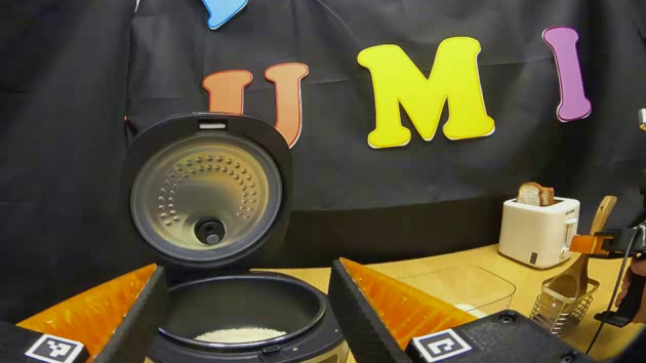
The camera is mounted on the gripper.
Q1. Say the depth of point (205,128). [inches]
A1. 12.8 inches

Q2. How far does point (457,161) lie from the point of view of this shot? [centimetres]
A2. 74.8 centimetres

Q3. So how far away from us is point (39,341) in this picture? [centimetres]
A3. 5.5 centimetres

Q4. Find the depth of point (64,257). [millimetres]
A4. 668 millimetres

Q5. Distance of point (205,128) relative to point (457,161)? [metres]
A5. 0.622 metres

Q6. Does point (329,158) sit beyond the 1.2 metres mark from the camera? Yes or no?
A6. no

